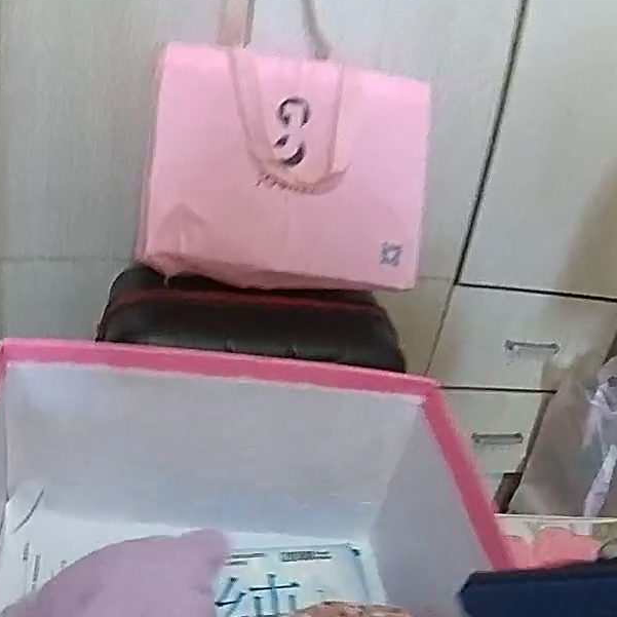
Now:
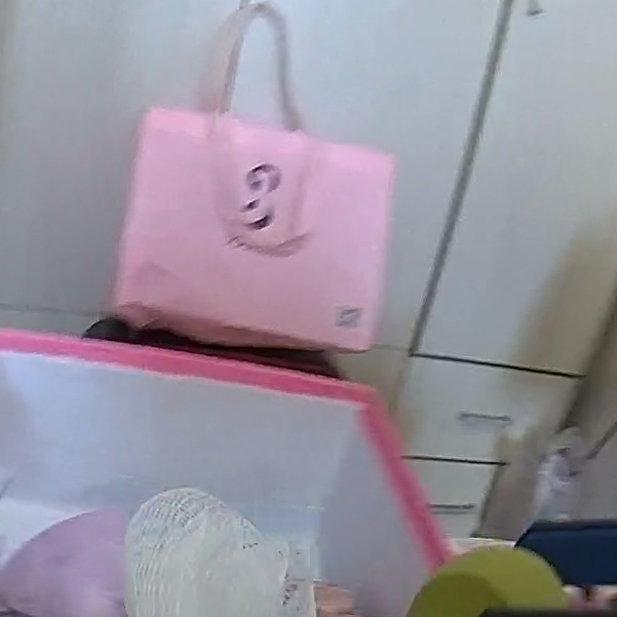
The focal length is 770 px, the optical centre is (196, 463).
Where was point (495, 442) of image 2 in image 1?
[543, 370]
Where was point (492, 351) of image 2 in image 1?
[537, 278]
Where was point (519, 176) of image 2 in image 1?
[561, 97]
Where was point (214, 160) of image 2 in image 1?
[239, 96]
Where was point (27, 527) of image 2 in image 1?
[62, 547]
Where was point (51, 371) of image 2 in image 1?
[78, 379]
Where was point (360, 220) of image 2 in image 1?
[398, 151]
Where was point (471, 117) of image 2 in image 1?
[508, 37]
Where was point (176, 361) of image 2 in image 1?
[216, 361]
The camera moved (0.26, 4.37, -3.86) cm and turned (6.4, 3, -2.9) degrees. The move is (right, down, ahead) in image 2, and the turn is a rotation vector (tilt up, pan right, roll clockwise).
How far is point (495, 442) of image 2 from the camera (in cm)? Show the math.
In image 1: (543, 370)
Lens distortion: too large to triangulate
Depth: about 126.4 cm
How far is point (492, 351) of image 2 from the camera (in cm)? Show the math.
In image 1: (537, 278)
Lens distortion: too large to triangulate
Depth: about 115.6 cm
